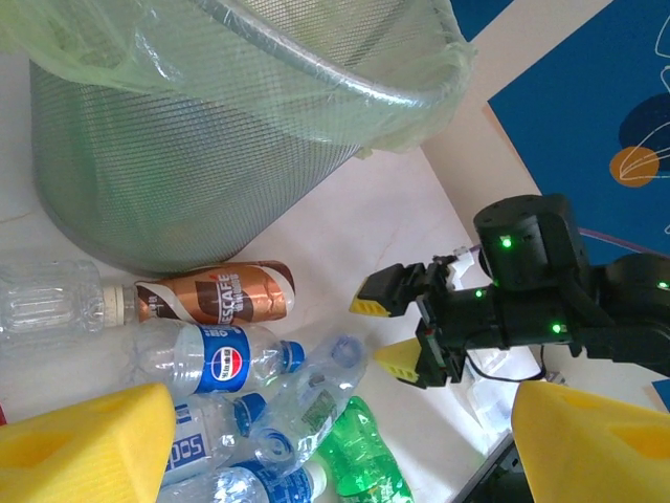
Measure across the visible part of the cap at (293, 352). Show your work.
True span ≈ 2.5 cm
Edge pixels: (292, 342), (295, 369)
Span in the image = √((295 - 292)² + (369 - 342)²) = 27 px
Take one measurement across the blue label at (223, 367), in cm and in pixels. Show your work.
True span ≈ 5.0 cm
Edge pixels: (222, 390), (225, 326)
Span in the image = √((225 - 222)² + (390 - 326)²) = 64 px
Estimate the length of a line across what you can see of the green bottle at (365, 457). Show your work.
True span ≈ 5.5 cm
Edge pixels: (333, 474), (387, 447)
Span in the image = √((387 - 333)² + (474 - 447)²) = 60 px
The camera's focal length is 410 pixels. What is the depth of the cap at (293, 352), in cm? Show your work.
Distance from the camera = focal length × true span / span in the image = 410 × 2.5 / 27 = 38.0 cm
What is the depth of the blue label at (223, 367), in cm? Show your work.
Distance from the camera = focal length × true span / span in the image = 410 × 5.0 / 64 = 32.0 cm
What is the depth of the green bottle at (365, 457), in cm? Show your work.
Distance from the camera = focal length × true span / span in the image = 410 × 5.5 / 60 = 37.6 cm
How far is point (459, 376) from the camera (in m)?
0.391
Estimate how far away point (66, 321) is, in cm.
28.0
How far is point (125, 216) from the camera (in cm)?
29.3
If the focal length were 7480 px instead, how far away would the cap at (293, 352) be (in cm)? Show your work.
Distance from the camera = focal length × true span / span in the image = 7480 × 2.5 / 27 = 692.6 cm
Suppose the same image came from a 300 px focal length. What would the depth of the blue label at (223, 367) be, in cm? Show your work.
Distance from the camera = focal length × true span / span in the image = 300 × 5.0 / 64 = 23.4 cm
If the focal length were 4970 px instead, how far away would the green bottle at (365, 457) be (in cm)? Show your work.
Distance from the camera = focal length × true span / span in the image = 4970 × 5.5 / 60 = 455.6 cm
